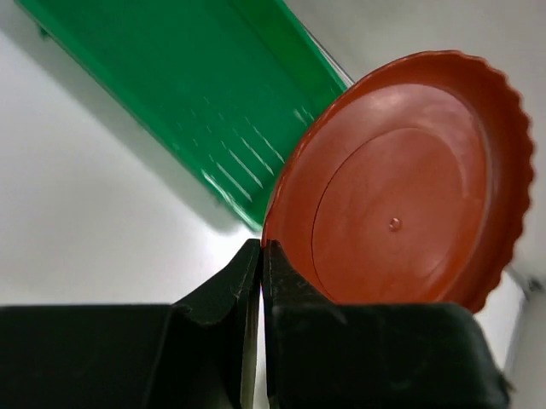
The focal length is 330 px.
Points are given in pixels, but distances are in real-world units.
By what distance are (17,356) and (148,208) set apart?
14.72 inches

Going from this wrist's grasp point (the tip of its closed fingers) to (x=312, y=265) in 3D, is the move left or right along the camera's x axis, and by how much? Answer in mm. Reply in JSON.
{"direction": "right", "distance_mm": 24}

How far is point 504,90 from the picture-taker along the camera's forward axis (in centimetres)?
16.9

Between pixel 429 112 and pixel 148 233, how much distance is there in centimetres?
31.9

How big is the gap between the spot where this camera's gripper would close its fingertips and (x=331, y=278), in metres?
0.044

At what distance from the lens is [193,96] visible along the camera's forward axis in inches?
16.20

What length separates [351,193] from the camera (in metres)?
0.165

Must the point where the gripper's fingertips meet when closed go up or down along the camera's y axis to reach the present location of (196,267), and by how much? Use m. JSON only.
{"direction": "down", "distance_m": 0.054}

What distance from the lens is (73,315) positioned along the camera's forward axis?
3.3 cm

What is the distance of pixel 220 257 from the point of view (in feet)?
1.387

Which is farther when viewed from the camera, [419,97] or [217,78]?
[217,78]

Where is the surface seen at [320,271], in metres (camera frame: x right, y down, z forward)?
(0.022, 0.031, 0.166)

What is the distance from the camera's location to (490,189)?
7.98 inches

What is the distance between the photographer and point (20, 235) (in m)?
0.324

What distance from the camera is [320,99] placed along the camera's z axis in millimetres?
485

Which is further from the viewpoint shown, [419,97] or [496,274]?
[496,274]

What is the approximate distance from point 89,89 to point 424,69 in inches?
13.63

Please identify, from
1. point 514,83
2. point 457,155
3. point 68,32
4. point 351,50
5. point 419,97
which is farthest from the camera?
point 351,50

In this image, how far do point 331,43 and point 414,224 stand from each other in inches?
17.13

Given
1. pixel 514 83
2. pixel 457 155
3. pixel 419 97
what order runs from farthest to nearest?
pixel 514 83
pixel 457 155
pixel 419 97

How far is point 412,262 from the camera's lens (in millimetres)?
191

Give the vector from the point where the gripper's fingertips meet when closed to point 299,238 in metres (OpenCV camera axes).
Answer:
(0.017, -0.003, 0.007)

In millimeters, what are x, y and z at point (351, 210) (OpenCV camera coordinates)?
(38, 1, 167)

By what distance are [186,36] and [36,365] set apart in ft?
1.488

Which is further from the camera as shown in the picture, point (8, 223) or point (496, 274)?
point (8, 223)

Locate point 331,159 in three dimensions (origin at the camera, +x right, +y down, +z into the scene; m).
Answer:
(0.026, -0.023, 0.155)

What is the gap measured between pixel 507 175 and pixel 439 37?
0.316 metres
